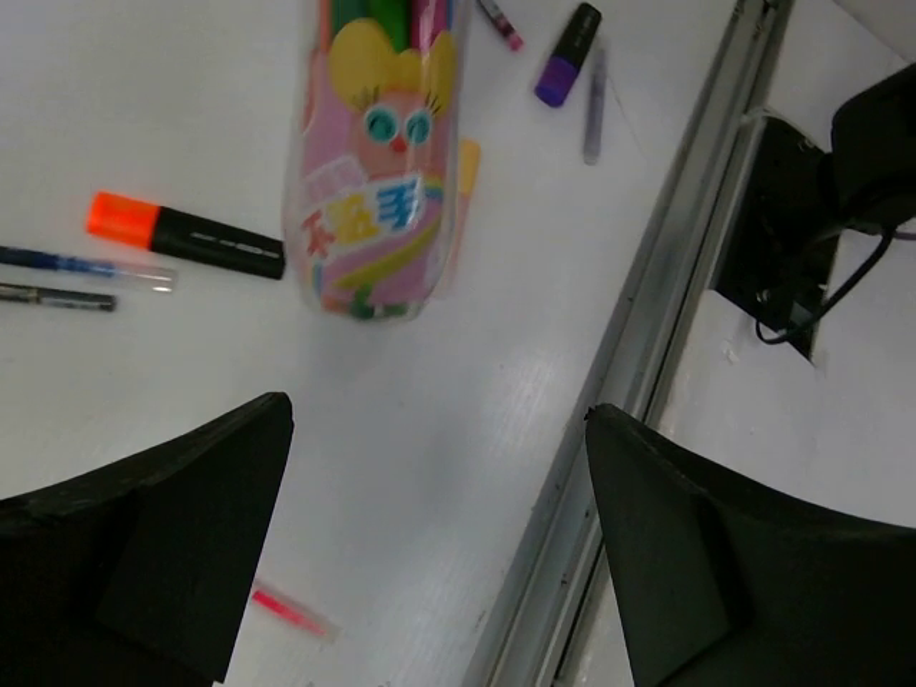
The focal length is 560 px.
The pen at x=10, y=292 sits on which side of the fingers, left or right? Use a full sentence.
To reach the pen at x=10, y=292, the hand has to go left.

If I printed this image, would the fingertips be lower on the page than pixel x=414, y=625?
No.

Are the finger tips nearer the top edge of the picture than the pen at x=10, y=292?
No.

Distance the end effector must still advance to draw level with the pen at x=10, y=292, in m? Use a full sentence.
In the gripper's forward direction, the gap from the tips to the pen at x=10, y=292 measures 0.120 m.

